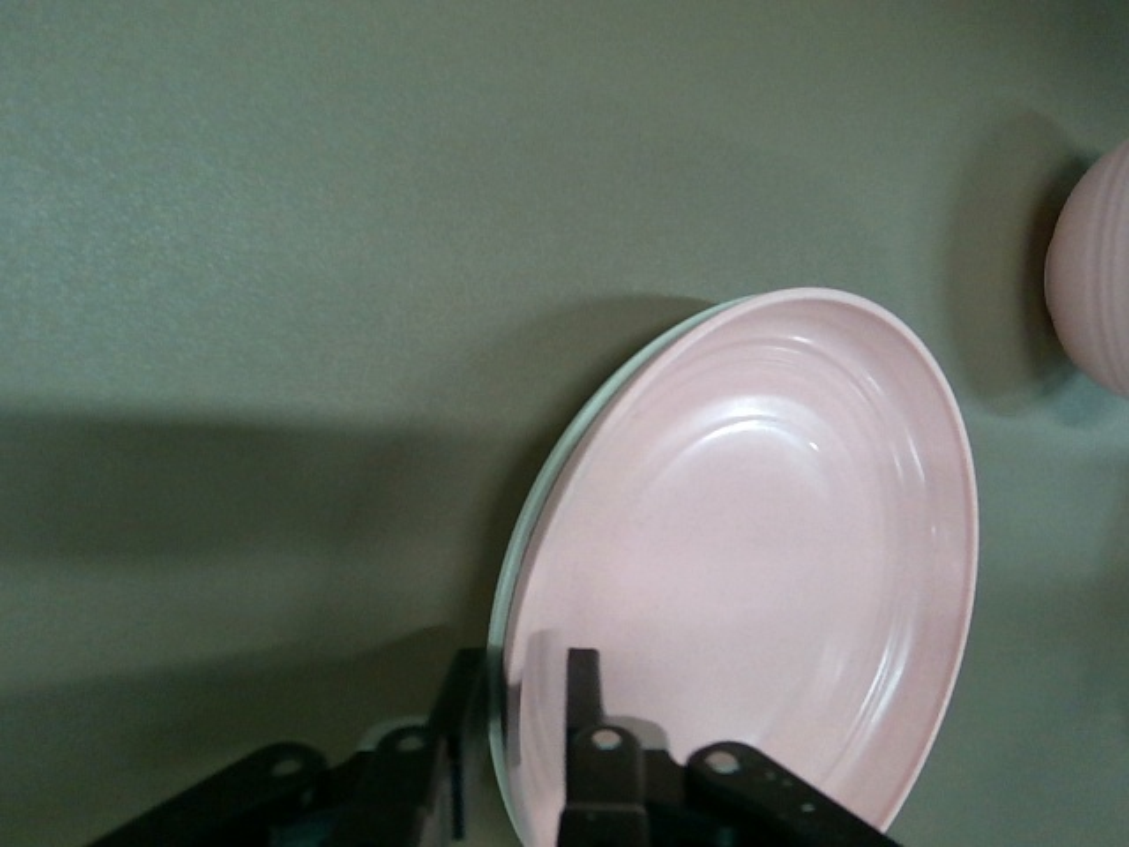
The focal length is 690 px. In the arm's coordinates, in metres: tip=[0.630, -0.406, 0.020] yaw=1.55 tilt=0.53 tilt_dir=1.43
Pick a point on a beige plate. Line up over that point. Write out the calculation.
Beige plate: pixel (512, 583)
Going straight down, the gripper lands at: (514, 677)
Offset right in the picture: about 0.001 m
Offset up in the picture: about 0.024 m
Picture right, in the arm's axes = (cos(yaw), sin(yaw)) = (cos(1.55), sin(1.55)) = (0.021, 1.000)
Picture up, in the arm's axes = (-sin(yaw), cos(yaw)) = (-1.000, 0.021)
Move = offset right * picture right + offset up * picture up = 0.001 * (0.021, 1.000) + 0.024 * (-1.000, 0.021) = (-0.024, 0.002) m
Goal = tip + move = (0.630, -0.406) + (-0.024, 0.002) = (0.606, -0.404) m
Distance to move = sqrt((-0.024)^2 + 0.002^2) = 0.024 m
Lined up before moving (within 0.02 m)? 0.024 >= 0.02, so no
